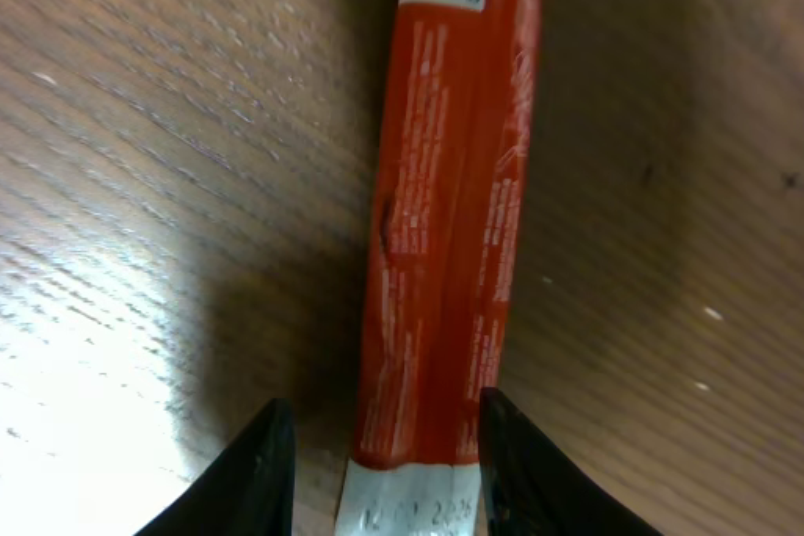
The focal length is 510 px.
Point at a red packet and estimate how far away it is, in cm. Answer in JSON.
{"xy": [453, 151], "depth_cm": 8.7}
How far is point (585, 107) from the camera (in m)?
0.104
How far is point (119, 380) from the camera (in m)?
0.094
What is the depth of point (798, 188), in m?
0.118
